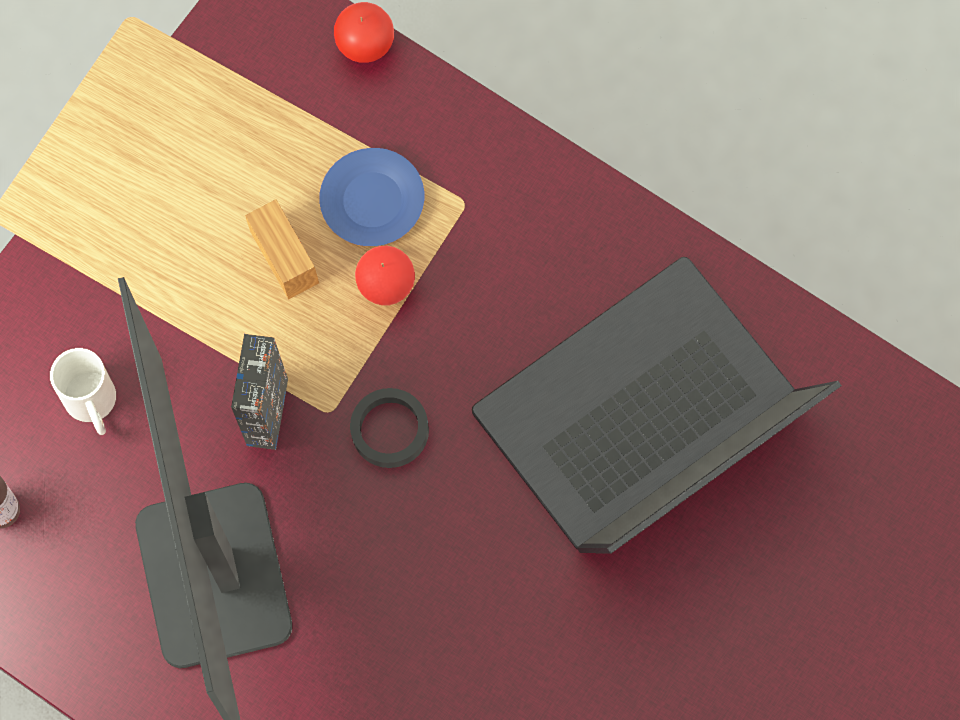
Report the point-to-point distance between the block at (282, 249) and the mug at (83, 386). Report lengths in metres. approx. 0.32 m
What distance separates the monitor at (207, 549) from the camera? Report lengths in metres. approx. 3.72 m
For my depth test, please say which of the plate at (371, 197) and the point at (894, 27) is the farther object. the point at (894, 27)
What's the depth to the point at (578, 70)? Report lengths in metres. approx. 4.97 m
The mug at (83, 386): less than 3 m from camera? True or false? false
